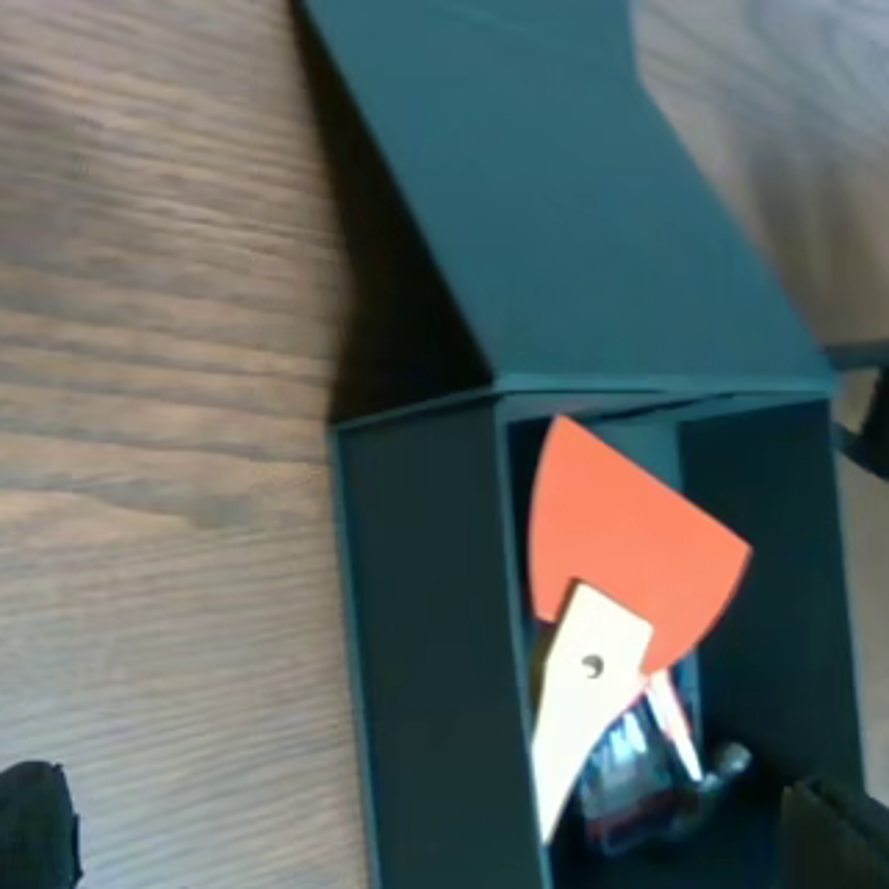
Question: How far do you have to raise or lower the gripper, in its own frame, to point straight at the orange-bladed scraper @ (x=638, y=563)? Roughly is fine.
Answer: down: 9 cm

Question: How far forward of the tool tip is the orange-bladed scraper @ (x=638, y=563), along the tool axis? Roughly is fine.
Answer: 22 cm

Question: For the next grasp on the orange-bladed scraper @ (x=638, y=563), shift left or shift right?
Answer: right

